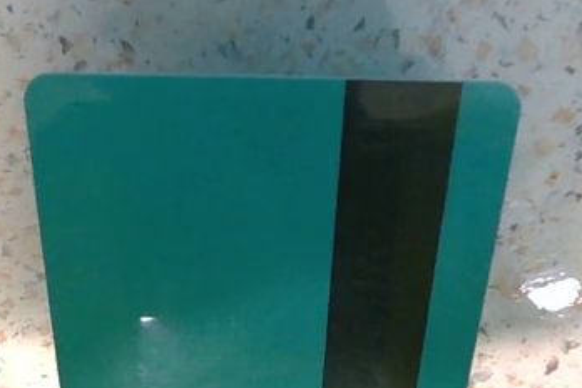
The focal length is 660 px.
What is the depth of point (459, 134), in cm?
7.1
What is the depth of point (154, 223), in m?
0.08
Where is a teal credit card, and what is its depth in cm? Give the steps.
Location: (268, 246)
Opposite edges: (56, 339), (474, 346)
Apparent span = √((474 - 56)² + (346 - 339)²) = 418 px
Actual span ≈ 5.3 cm
Depth = focal length × actual span / apparent span = 660 × 5.3 / 418 = 8.4 cm
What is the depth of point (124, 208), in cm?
7.5
